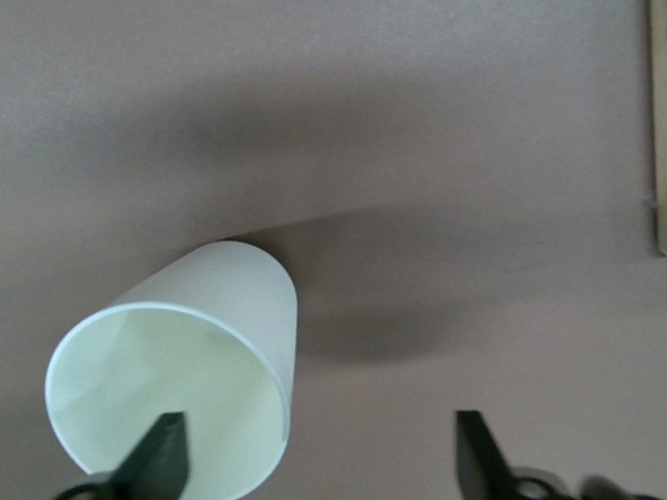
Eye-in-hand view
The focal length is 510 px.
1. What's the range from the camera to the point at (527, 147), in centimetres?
19.9 centimeters.
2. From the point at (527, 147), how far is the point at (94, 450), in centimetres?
18.9 centimeters.
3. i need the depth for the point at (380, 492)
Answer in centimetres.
26.6 centimeters.
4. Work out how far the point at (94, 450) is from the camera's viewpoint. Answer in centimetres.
17.0 centimeters.
